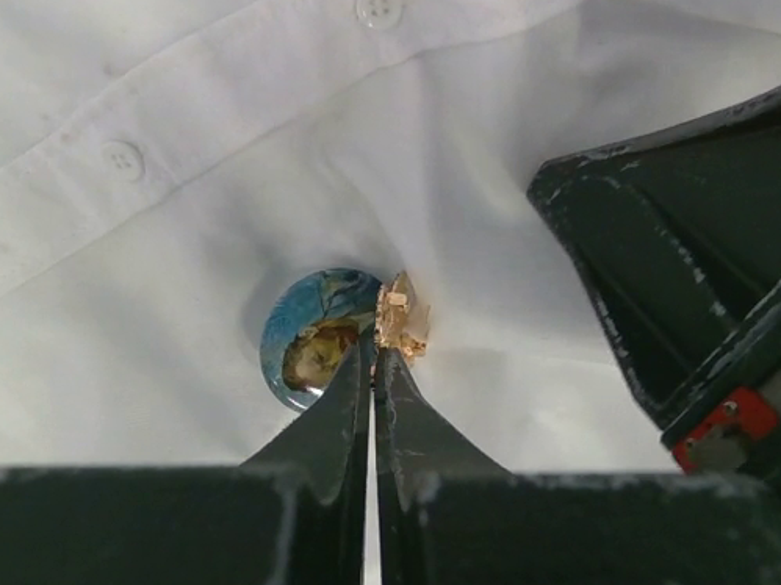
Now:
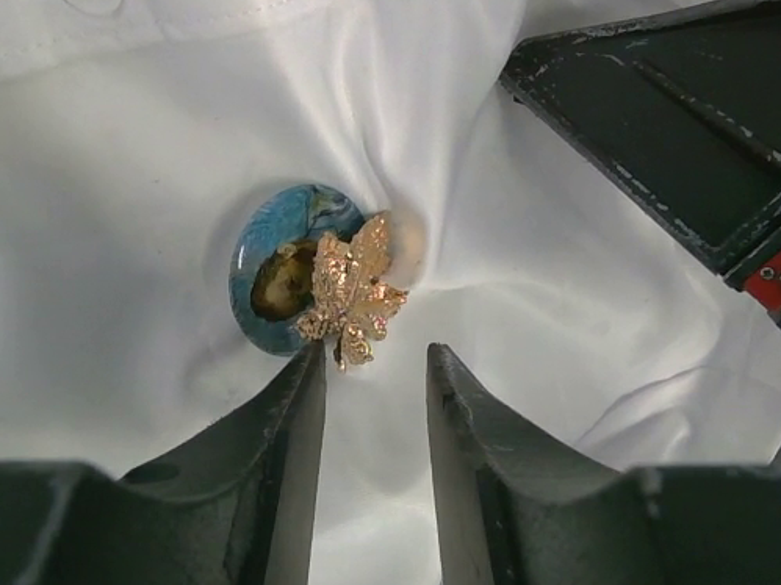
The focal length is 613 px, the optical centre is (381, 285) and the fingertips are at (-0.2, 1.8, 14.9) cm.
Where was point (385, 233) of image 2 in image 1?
[404, 290]
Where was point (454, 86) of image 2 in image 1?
[451, 158]
